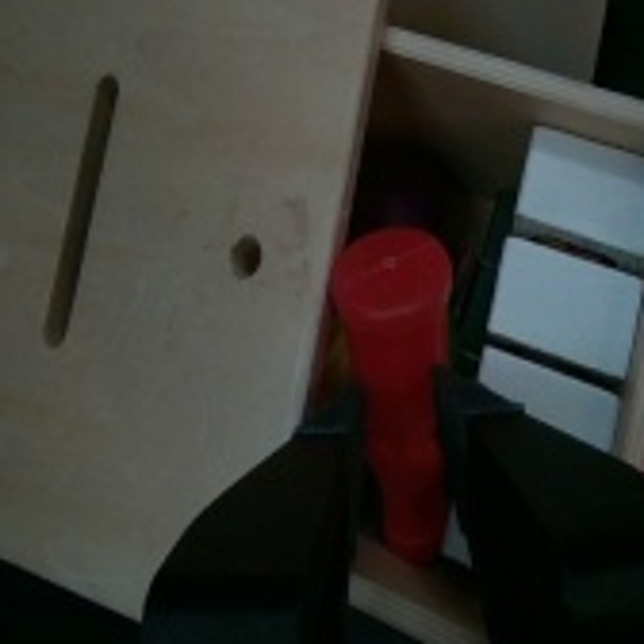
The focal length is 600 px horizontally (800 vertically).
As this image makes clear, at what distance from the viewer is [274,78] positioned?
164 millimetres

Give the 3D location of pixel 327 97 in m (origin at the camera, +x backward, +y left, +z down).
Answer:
(-0.158, -0.002, -0.044)

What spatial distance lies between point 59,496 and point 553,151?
152mm

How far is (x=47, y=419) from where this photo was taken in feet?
0.560

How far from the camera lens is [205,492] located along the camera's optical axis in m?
0.157

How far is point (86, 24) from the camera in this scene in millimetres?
182

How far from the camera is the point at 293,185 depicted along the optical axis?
0.159 metres

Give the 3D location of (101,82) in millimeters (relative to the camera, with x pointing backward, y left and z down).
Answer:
(-179, 63, -52)

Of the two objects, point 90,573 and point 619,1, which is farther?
point 619,1

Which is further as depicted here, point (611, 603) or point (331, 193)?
point (331, 193)

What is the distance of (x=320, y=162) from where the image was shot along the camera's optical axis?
157 mm

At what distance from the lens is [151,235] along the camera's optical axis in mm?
169

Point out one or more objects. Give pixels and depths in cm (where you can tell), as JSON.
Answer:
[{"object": "open drawer", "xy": [569, 277], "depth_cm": 15.8}, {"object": "light wooden board", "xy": [147, 216], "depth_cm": 17.0}, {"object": "red ketchup bottle", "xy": [396, 392]}]

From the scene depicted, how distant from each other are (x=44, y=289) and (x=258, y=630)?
130 millimetres

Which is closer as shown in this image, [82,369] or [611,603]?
[611,603]

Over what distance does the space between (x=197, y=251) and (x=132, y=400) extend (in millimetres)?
34

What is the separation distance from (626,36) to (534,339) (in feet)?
0.431

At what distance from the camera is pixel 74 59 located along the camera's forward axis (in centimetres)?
18.2
